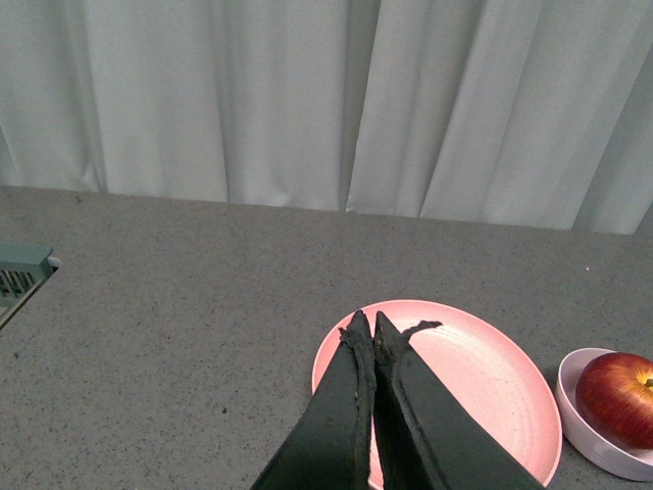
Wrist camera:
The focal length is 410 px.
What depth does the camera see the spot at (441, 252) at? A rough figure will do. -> 608 millimetres.
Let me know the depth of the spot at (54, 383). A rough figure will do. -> 388 millimetres.
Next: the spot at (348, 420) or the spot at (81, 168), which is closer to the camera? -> The spot at (348, 420).
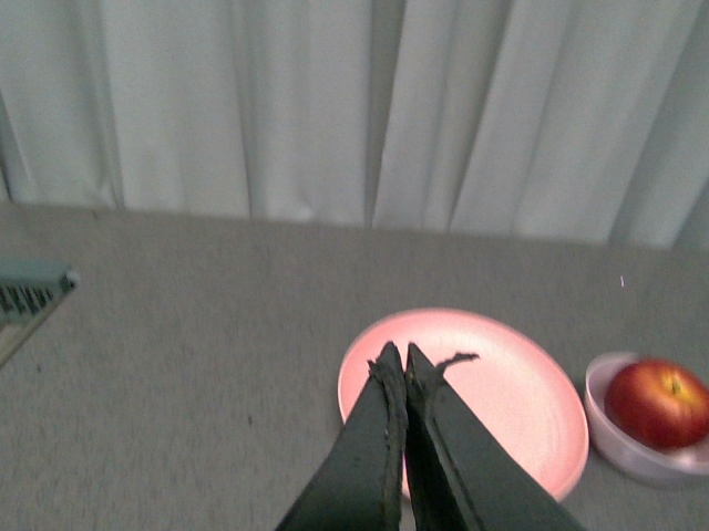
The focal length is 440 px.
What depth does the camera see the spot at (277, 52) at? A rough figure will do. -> 584 millimetres.
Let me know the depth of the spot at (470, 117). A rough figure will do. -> 623 millimetres.
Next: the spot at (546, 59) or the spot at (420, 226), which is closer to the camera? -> The spot at (546, 59).
